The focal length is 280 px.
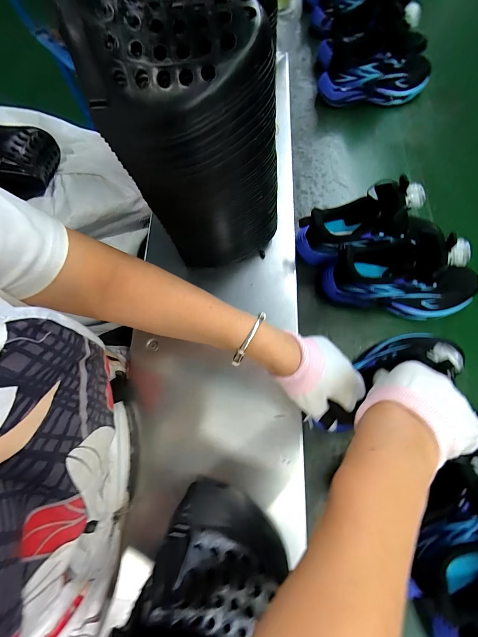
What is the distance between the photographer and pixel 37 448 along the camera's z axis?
18.2 cm

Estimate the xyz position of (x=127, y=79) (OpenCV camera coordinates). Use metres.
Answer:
(-0.083, -0.176, 0.205)

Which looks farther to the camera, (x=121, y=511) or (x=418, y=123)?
(x=418, y=123)

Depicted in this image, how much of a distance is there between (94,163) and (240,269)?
0.349 metres

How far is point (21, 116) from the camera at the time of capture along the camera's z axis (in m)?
0.631

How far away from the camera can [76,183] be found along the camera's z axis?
48.3 centimetres

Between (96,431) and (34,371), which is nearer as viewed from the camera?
(34,371)

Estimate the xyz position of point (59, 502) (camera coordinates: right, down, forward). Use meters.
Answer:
(-0.133, 0.137, 0.206)

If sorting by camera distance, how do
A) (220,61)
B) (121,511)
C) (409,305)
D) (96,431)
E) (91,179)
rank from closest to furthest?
(220,61) → (96,431) → (121,511) → (409,305) → (91,179)

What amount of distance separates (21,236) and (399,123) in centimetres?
68.3

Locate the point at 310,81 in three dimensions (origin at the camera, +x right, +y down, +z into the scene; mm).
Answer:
(150, -495, 581)

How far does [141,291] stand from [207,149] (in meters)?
0.145

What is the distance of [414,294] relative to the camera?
0.387 m

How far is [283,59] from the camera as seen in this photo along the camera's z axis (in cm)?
57.7

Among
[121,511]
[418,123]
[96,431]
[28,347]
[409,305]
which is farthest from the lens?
[418,123]

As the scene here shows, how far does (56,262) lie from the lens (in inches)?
8.99

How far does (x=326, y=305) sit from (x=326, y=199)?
0.196 metres

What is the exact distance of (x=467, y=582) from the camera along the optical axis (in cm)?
29.5

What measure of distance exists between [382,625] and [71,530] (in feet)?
0.723

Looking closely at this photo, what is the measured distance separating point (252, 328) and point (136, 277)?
5.03 inches

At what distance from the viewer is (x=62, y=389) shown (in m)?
0.198

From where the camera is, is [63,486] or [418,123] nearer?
[63,486]

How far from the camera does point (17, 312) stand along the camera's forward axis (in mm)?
162
